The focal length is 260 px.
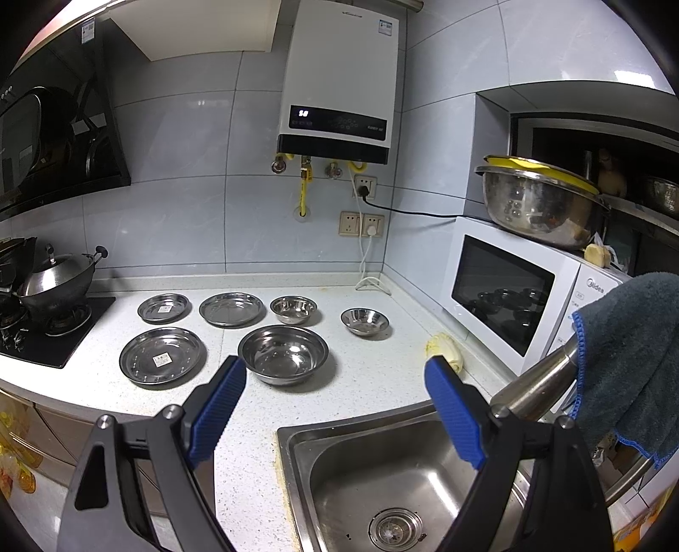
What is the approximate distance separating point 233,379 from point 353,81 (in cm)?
79.2

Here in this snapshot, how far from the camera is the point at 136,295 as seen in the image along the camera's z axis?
0.735 m

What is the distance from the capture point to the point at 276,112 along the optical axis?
0.689 metres

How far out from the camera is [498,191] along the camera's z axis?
389 millimetres

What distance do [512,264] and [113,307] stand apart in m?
1.116

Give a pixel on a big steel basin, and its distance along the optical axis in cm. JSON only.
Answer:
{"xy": [539, 204], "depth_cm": 32.6}

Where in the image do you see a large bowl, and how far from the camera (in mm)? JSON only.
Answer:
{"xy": [283, 354], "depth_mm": 576}

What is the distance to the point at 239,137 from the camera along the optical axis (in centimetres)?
69.6

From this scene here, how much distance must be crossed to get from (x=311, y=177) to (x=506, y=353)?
0.714m

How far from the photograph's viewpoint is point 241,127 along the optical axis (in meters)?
0.682

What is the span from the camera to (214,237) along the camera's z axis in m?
0.808

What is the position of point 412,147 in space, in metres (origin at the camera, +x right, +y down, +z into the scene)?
(0.259, -0.463, 0.743)

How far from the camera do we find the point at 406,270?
0.844 m

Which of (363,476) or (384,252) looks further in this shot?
(384,252)

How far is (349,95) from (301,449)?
846 millimetres

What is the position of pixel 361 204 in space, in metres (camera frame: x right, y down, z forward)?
(0.096, -0.291, 0.881)

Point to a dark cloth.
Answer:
(627, 364)

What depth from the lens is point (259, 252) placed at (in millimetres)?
869

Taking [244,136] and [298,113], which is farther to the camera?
[244,136]

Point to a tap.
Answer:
[534, 382]

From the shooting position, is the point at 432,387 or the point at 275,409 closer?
the point at 432,387

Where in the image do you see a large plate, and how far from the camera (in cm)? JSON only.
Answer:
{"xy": [162, 356], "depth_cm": 50.8}

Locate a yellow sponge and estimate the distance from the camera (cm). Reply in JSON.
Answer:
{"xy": [446, 347], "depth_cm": 56.6}
